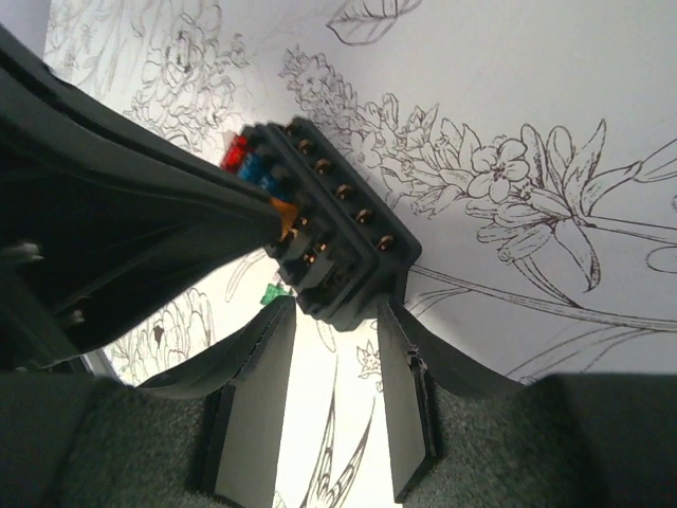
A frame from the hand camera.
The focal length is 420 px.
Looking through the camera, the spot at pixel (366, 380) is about 7.1 inches away.
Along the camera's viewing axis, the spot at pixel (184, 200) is 4.8 inches out.
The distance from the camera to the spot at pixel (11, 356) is 4.3 inches.
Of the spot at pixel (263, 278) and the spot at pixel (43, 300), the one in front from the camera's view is the spot at pixel (43, 300).
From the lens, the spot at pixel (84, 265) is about 4.5 inches away.
